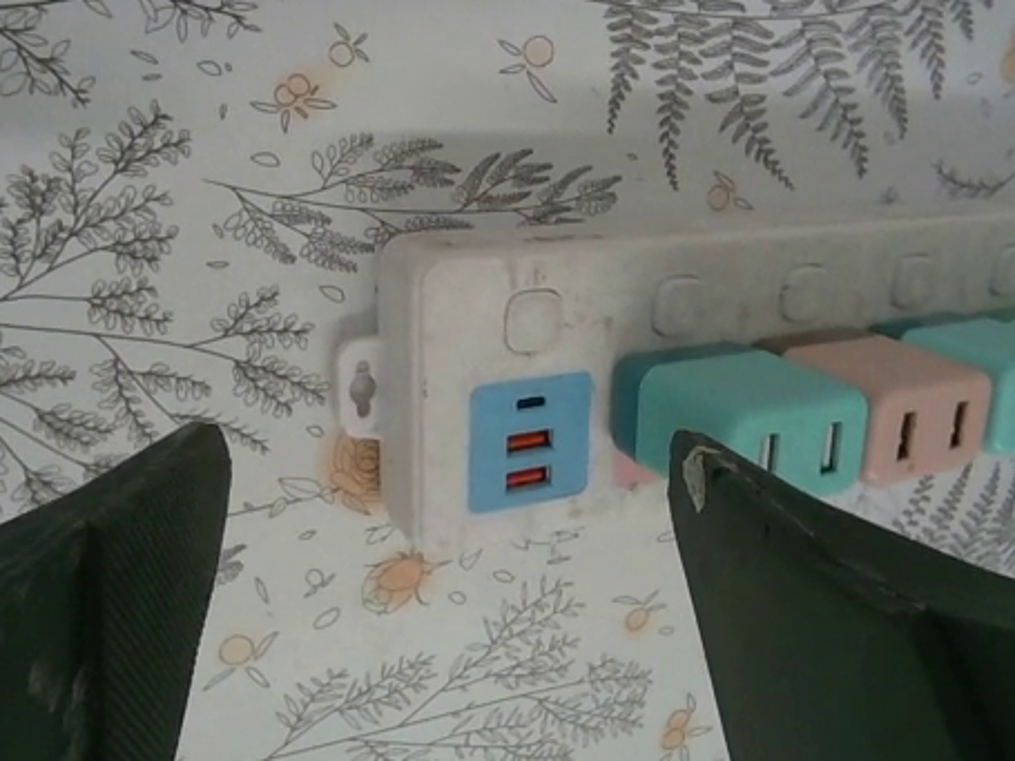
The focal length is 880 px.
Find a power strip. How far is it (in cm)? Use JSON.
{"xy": [478, 311], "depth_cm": 20.4}
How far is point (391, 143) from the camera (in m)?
0.217
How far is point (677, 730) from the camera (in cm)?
31.4
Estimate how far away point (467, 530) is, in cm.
21.9
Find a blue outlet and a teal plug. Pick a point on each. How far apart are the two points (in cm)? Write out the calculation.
Blue outlet: pixel (527, 440), depth ≈ 22.1 cm
Teal plug: pixel (775, 411), depth ≈ 18.7 cm
Offset across the image ≈ 5.1 cm
Depth offset = 22.1 - 18.7 = 3.4 cm
Straight-line distance = √(offset across the image² + depth offset²) = √(5.1² + 3.4²) = 6.1 cm
